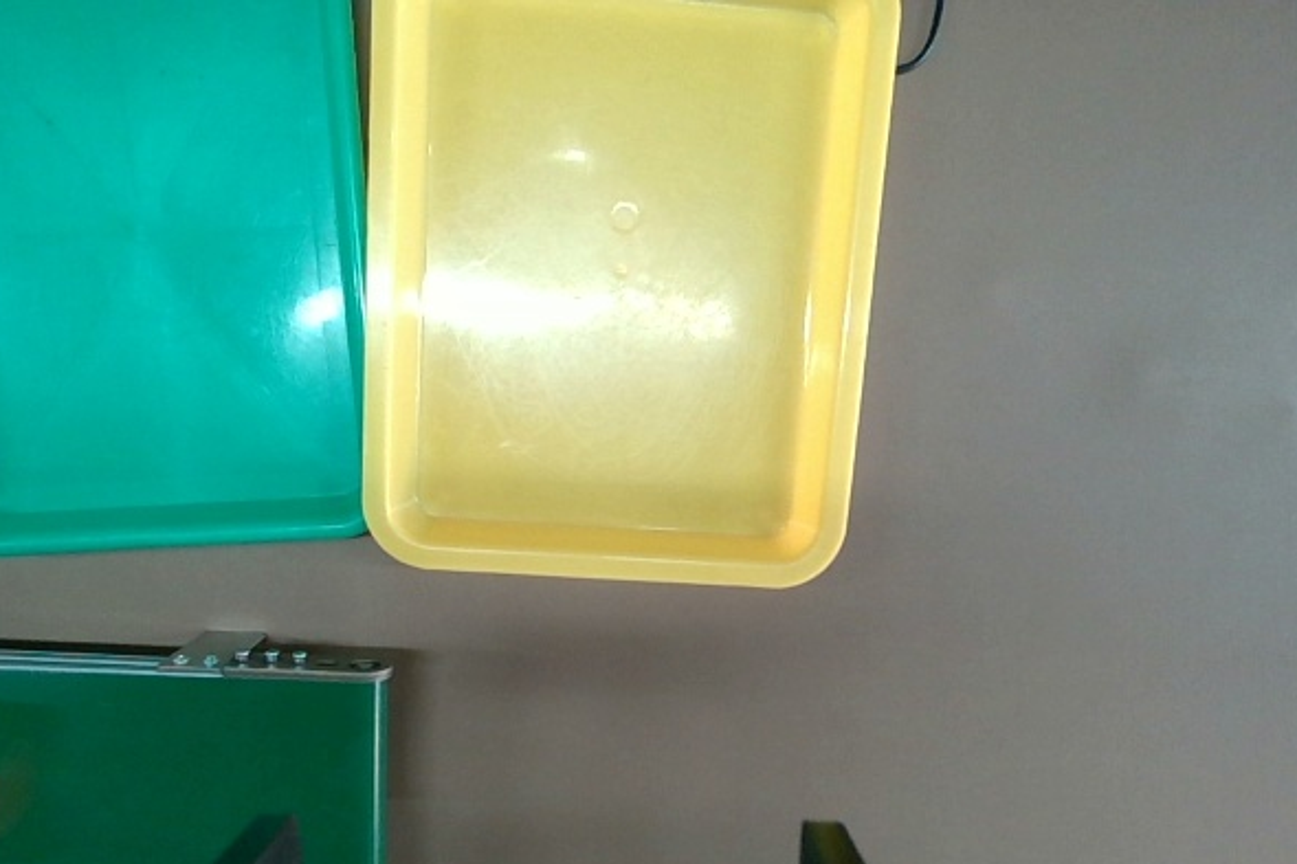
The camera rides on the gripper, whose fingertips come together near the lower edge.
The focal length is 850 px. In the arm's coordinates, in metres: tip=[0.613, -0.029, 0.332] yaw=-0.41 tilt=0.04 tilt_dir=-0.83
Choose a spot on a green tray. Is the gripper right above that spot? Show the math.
Green tray: at (137, 187)
Going straight down, the gripper lands at: (567, 565)
Gap right in the image ≈ -0.227 m
Gap up in the image ≈ 0.206 m
Image right, in the arm's axes = (cos(yaw), sin(yaw)) = (cos(-0.41), sin(-0.41)) = (0.917, -0.399)
Image up, in the arm's axes = (-sin(yaw), cos(yaw)) = (0.399, 0.917)
Move = gap right * image right + gap up * image up = -0.227 * (0.917, -0.399) + 0.206 * (0.399, 0.917) = (-0.126, 0.279) m
New position = tip + move = (0.613, -0.029) + (-0.126, 0.279) = (0.487, 0.250) m
Length of the move = sqrt((-0.126)^2 + 0.279^2) = 0.306 m
Lined up (within 0.02 m)? 0.306 >= 0.02, so no
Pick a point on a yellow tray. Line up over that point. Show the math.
Yellow tray: at (625, 192)
Going straight down, the gripper lands at: (567, 565)
Gap right in the image ≈ 0.034 m
Gap up in the image ≈ 0.202 m
Image right, in the arm's axes = (cos(yaw), sin(yaw)) = (cos(-0.41), sin(-0.41)) = (0.917, -0.399)
Image up, in the arm's axes = (-sin(yaw), cos(yaw)) = (0.399, 0.917)
Move = gap right * image right + gap up * image up = 0.034 * (0.917, -0.399) + 0.202 * (0.399, 0.917) = (0.112, 0.172) m
New position = tip + move = (0.613, -0.029) + (0.112, 0.172) = (0.725, 0.143) m
Length of the move = sqrt(0.112^2 + 0.172^2) = 0.205 m
Lined up to begin with (within 0.02 m)? 0.205 >= 0.02, so no
